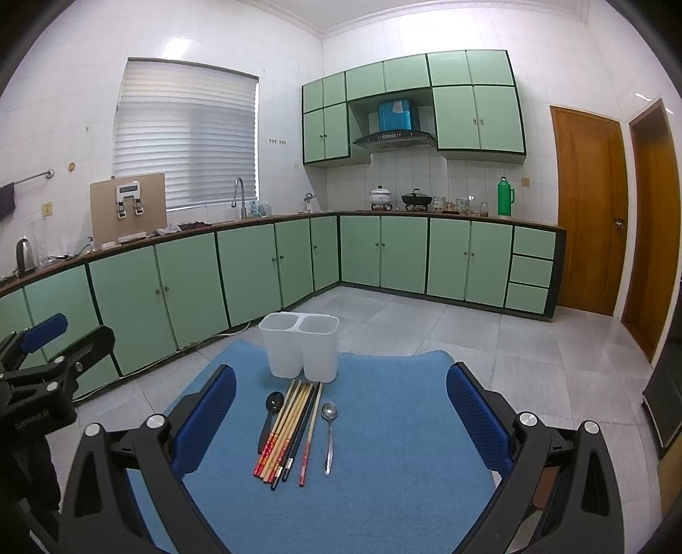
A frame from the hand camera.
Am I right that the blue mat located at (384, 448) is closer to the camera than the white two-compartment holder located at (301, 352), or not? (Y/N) Y
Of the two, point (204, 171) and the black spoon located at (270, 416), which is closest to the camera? the black spoon located at (270, 416)
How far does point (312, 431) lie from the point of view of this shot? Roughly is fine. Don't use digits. thirty-seven centimetres
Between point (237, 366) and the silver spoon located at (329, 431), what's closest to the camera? the silver spoon located at (329, 431)
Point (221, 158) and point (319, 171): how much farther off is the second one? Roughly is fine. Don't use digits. one hundred three centimetres
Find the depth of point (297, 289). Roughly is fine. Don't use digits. two hundred twenty-five centimetres
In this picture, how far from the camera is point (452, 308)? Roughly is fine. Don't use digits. two hundred eight centimetres
